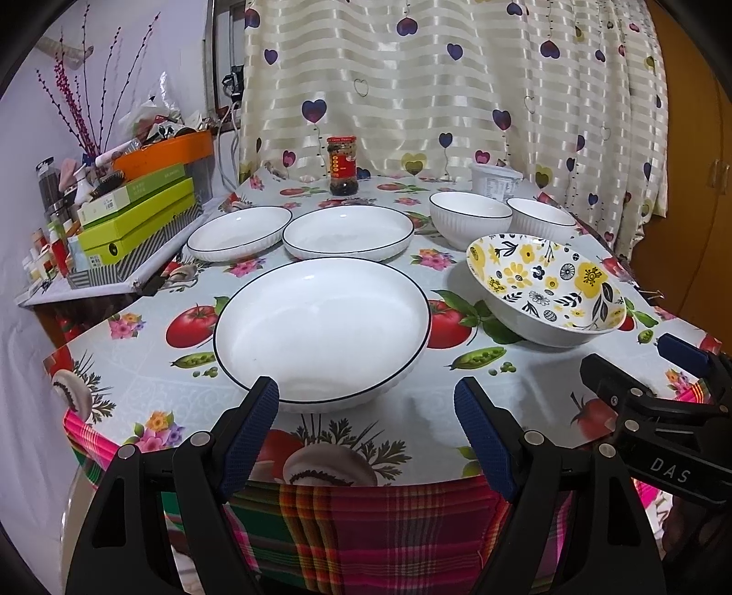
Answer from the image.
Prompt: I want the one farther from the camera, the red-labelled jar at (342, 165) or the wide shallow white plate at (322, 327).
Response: The red-labelled jar.

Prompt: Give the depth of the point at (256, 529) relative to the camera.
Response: 13.0 centimeters.

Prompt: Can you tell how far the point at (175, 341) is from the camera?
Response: 23.8 centimeters.

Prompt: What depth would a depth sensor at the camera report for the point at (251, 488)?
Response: 13.4 centimeters.

